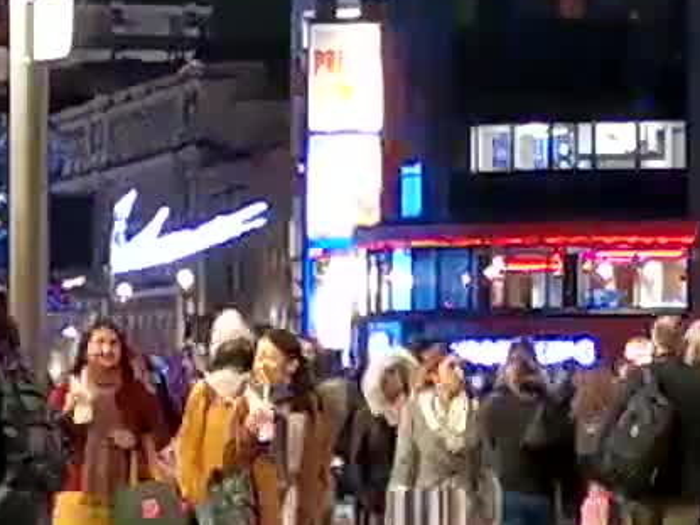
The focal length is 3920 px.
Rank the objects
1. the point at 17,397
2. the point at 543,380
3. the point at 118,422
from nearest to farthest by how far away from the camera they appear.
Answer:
the point at 17,397 → the point at 118,422 → the point at 543,380

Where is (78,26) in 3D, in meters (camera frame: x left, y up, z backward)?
(1.87, 1.63, -27.17)

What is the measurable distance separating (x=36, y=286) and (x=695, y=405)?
4302mm

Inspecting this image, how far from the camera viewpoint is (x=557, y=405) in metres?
27.0

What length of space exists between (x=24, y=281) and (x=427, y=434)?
2937 millimetres

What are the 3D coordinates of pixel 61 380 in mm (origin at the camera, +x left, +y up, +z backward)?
(1661, -680, -22827)

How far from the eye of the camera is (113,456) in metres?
19.3

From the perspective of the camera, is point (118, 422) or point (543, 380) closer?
point (118, 422)

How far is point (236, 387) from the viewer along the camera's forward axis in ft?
65.7

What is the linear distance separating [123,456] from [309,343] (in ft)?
11.9

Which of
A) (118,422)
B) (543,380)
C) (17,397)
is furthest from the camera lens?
(543,380)

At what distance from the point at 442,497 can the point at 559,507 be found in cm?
2015

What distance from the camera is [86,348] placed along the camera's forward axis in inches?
773

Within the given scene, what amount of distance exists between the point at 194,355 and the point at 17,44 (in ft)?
59.6

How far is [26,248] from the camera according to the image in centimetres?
2490

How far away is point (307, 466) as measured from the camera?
786 inches

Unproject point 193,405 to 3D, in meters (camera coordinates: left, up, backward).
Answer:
(0.80, -0.73, -20.12)

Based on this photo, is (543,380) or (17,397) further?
(543,380)

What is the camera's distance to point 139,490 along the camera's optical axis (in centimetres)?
1894

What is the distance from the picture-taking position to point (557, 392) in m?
29.8

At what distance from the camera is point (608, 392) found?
3061cm

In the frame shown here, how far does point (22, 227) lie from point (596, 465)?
3912 millimetres
